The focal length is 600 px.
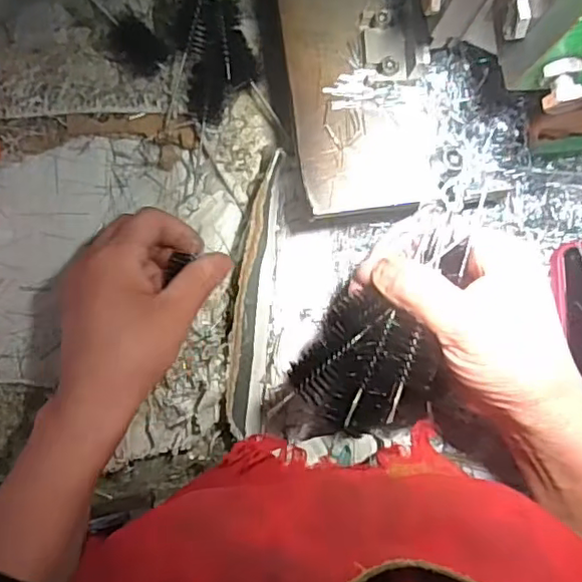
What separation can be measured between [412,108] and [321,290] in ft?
0.41

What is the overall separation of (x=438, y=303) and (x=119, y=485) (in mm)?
232

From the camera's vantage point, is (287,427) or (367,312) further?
(287,427)

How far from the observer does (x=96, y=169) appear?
40.4 centimetres

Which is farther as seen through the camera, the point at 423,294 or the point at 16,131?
the point at 16,131

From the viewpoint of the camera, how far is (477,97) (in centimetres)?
34.7

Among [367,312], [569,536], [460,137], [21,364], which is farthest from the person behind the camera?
[21,364]

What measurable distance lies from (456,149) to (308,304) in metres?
0.13

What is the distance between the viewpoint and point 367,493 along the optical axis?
0.29 meters

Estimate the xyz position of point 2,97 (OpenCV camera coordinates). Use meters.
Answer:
(-0.187, -0.125, 0.389)

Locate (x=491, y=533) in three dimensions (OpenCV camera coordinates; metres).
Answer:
(0.083, 0.101, 0.252)

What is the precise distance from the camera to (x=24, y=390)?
0.37 metres

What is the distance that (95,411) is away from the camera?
0.973ft

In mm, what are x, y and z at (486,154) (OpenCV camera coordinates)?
(109, -77, 345)

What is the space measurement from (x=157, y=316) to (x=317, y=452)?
0.11 m

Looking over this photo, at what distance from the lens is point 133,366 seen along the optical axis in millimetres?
310

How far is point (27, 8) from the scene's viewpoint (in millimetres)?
402

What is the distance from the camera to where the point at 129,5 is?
16.07 inches

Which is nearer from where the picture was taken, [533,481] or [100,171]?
[533,481]

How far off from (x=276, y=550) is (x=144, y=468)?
0.499ft

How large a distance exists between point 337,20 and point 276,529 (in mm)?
276

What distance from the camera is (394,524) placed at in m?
0.27

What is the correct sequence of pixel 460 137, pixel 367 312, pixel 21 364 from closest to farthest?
pixel 367 312, pixel 460 137, pixel 21 364
